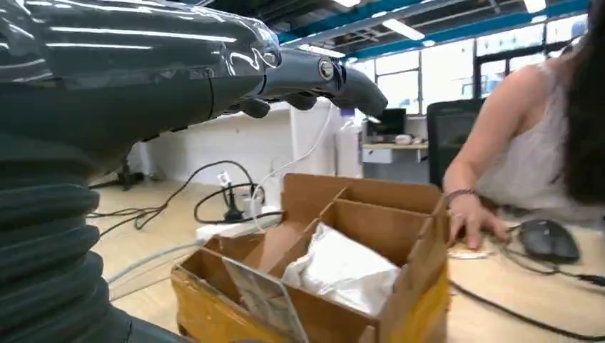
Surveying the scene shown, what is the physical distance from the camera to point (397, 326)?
167mm

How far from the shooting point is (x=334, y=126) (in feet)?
1.932

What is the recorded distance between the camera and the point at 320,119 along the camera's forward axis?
0.568 metres

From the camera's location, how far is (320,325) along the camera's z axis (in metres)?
0.176
